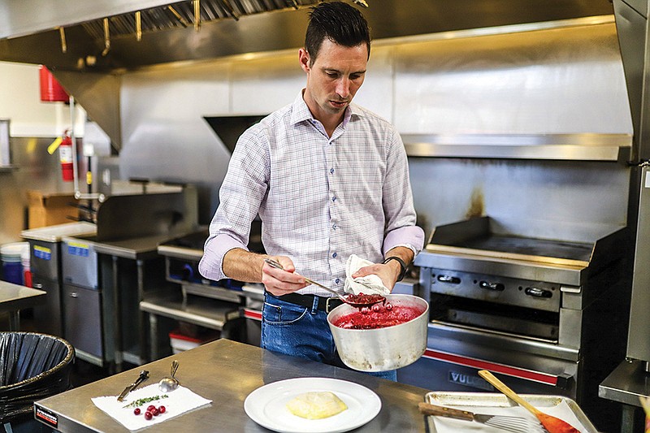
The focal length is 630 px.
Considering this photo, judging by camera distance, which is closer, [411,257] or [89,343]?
[411,257]

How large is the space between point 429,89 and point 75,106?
4.23 m

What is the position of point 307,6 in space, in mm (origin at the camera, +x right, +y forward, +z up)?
(-86, 3102, 1028)

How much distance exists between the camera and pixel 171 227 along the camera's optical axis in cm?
483

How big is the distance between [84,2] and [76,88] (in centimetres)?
185

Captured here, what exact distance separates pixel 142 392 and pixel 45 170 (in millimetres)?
5395

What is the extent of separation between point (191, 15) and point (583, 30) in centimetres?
234

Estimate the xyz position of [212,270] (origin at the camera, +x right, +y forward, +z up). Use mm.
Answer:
(-342, 1924, -166)

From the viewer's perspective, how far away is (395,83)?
385 cm

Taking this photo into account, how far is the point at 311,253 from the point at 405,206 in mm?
414

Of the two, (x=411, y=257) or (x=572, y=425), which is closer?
(x=572, y=425)

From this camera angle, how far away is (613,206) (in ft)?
10.3

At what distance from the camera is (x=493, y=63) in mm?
3459

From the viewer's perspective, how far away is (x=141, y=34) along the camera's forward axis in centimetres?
446

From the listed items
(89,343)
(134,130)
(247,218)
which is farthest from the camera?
(134,130)

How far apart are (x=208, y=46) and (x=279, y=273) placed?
10.7ft

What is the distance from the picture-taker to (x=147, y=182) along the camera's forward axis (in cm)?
523

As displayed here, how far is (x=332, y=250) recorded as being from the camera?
203 cm

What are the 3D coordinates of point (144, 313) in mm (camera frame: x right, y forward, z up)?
(-1221, 4273, -659)

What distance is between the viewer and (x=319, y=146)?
207 cm

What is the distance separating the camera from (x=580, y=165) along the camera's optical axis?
3219 mm

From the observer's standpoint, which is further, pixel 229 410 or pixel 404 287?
pixel 404 287

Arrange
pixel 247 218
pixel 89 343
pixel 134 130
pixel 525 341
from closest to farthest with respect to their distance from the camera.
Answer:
pixel 247 218 → pixel 525 341 → pixel 89 343 → pixel 134 130
